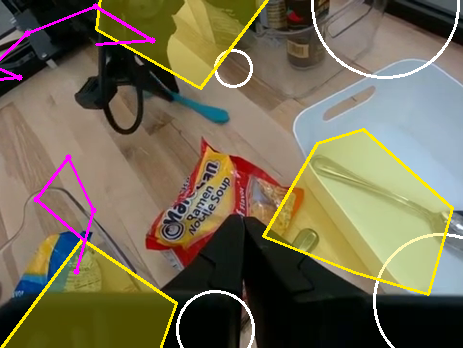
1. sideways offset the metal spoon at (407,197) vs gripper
right 17.5 centimeters
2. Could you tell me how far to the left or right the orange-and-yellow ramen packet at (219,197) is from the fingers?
left 0.7 centimeters
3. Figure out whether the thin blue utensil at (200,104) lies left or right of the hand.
left
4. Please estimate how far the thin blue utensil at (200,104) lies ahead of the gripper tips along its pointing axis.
33.5 centimeters
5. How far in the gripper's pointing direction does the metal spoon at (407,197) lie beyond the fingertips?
17.9 centimeters
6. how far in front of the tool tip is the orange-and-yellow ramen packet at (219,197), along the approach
16.0 centimeters
